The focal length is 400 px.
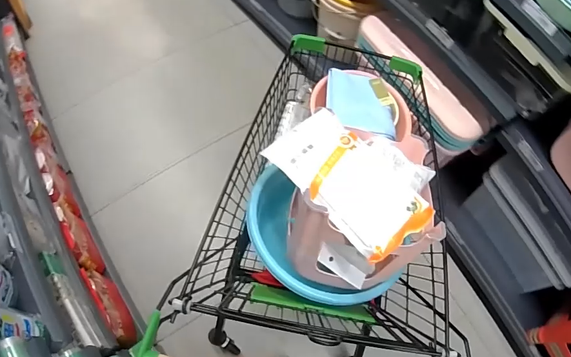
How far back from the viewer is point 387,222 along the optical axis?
0.65 meters

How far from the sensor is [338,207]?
0.67 metres

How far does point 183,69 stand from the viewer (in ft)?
6.71

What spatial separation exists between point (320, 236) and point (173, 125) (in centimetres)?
142.7

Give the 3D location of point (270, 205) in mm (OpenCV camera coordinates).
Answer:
(-35, 64, 938)

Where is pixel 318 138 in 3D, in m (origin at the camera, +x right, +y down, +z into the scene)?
(0.061, -0.073, 0.730)

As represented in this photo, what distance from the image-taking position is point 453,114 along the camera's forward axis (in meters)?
1.20

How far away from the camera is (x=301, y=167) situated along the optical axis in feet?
2.33

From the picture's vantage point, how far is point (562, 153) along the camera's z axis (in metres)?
0.96

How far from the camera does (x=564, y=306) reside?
3.702 ft

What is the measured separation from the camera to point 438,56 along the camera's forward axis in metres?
1.15

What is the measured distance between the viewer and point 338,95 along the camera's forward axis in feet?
3.13

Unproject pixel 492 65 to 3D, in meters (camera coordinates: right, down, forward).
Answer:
(0.624, -0.365, 1.073)
